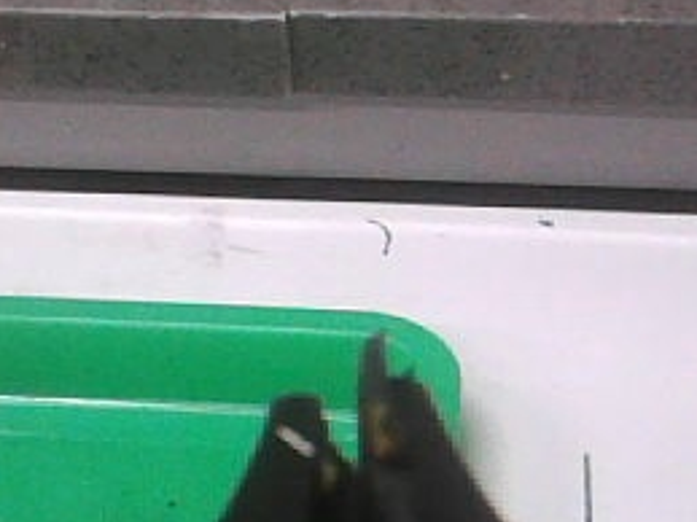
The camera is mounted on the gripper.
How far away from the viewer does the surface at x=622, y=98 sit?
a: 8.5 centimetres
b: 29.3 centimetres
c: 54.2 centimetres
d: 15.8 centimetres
c: 54.2 centimetres
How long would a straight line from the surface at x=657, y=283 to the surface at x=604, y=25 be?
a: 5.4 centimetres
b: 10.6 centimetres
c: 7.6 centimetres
b: 10.6 centimetres
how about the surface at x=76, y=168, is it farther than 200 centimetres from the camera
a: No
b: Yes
a: No
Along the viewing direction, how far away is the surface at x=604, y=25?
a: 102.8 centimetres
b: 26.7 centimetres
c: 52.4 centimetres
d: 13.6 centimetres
c: 52.4 centimetres
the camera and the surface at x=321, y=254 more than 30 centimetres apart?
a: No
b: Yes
b: Yes
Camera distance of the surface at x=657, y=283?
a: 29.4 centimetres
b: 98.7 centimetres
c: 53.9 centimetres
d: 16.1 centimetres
c: 53.9 centimetres
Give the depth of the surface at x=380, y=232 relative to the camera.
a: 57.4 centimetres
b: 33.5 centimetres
a: 57.4 centimetres
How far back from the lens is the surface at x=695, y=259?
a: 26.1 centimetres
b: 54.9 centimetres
b: 54.9 centimetres
